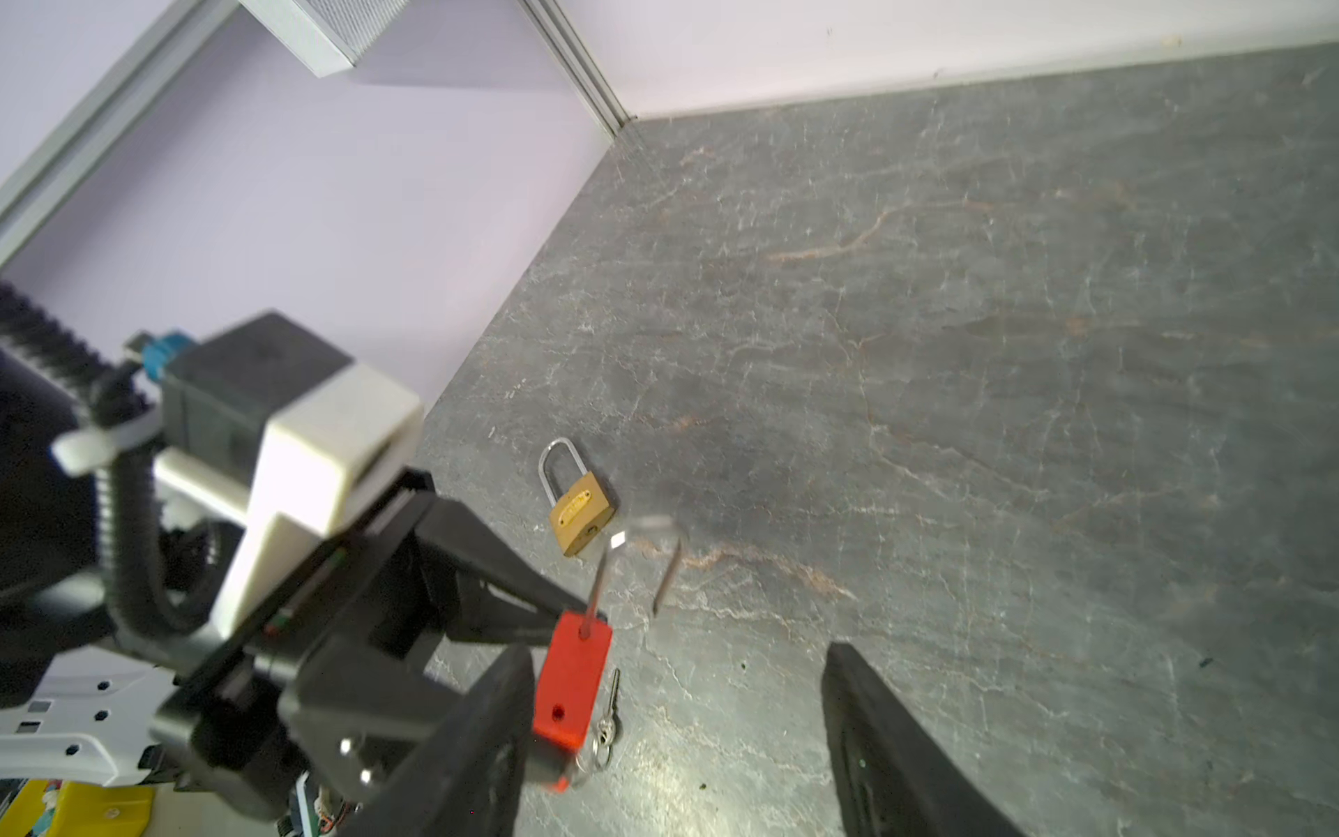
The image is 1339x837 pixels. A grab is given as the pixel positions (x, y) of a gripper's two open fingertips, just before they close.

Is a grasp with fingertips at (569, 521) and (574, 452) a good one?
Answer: No

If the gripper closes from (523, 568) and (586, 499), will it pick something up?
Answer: No

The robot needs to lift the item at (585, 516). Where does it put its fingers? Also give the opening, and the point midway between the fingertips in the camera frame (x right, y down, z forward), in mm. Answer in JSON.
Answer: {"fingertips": [[545, 528], [607, 462]], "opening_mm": 82, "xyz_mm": [-92, 80, 430]}

